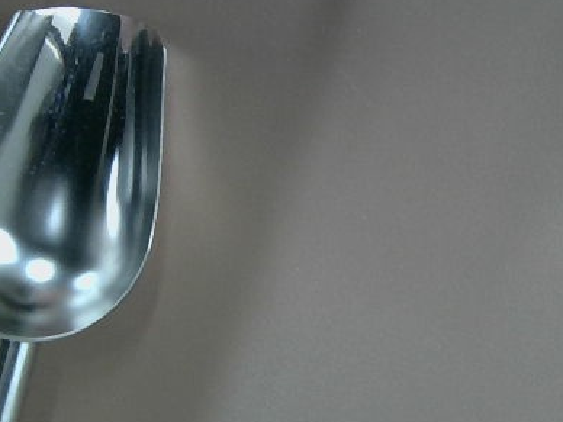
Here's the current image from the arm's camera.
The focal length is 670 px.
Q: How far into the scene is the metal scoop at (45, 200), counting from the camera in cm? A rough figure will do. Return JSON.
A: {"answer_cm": 30}
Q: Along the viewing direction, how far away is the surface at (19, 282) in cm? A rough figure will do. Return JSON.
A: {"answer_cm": 30}
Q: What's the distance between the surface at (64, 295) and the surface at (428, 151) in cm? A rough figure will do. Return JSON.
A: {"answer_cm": 17}
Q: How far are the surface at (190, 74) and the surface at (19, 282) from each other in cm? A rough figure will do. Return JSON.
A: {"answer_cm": 12}
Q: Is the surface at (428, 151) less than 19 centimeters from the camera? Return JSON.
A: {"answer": false}
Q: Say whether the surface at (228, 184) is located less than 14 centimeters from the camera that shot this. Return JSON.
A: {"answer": false}
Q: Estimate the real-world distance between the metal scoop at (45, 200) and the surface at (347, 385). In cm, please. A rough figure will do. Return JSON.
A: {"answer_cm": 16}
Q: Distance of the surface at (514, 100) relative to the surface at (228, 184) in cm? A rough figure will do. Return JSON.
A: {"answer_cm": 14}
